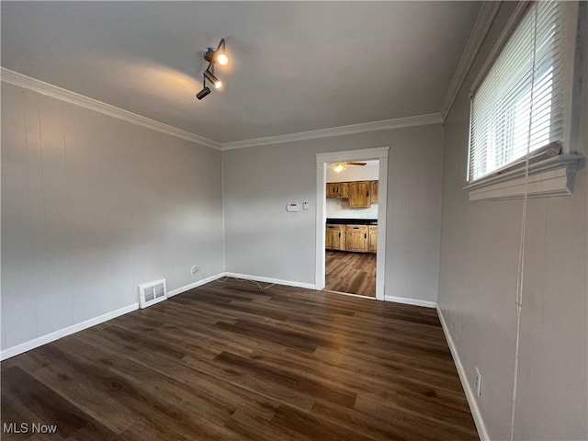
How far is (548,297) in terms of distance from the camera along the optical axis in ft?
2.62

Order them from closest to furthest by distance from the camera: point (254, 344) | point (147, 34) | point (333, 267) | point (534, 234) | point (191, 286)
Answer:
point (534, 234) < point (147, 34) < point (254, 344) < point (191, 286) < point (333, 267)

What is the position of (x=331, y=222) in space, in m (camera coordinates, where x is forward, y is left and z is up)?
(7.14, -1.14, -0.07)

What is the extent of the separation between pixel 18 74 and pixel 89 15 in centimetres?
133

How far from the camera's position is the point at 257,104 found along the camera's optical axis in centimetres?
270

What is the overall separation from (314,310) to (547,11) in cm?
304

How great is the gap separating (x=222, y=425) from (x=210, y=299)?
2.14 m

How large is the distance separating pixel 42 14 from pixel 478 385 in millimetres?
3571

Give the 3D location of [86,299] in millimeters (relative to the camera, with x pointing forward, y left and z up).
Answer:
(2670, 2373, -910)

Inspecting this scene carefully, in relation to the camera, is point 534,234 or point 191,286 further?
point 191,286

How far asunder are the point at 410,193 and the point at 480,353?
2155 millimetres

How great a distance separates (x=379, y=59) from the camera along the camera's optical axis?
6.16ft

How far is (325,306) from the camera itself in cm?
322

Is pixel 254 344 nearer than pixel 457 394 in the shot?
No

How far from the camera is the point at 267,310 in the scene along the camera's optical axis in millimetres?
3125

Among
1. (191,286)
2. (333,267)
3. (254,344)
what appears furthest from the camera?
(333,267)

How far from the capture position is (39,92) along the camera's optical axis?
2252 mm

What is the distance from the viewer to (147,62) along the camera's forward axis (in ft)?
6.30

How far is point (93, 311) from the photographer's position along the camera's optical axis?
272 centimetres

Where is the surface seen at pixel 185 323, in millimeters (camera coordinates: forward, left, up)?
(2756, 1287, -1222)

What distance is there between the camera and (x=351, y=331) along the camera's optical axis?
2.58 meters

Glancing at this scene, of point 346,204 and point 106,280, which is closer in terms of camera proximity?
point 106,280

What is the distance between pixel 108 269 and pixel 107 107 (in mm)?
1925
